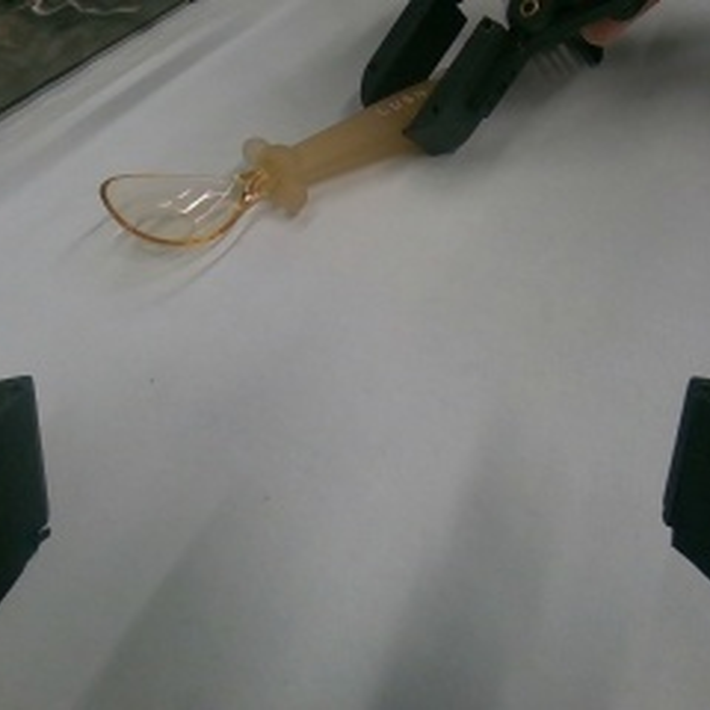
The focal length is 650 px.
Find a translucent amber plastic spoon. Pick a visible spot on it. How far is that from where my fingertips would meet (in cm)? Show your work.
Where the fingertips would meet: pixel (350, 397), depth ≈ 11.4 cm
Translucent amber plastic spoon: pixel (178, 211), depth ≈ 18.7 cm
Forward = object depth − fingertip depth = 18.7 − 11.4 = 7.3 cm
Right of the fingertips ≈ -4.4 cm
Down from the fingertips ≈ -4.9 cm
Total distance = √(forward² + right² + down²) = √(7.3² + (-4.4)² + (-4.9)²) = 9.8 cm
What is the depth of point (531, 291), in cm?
17.8
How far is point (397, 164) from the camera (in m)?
0.21
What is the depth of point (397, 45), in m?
0.21
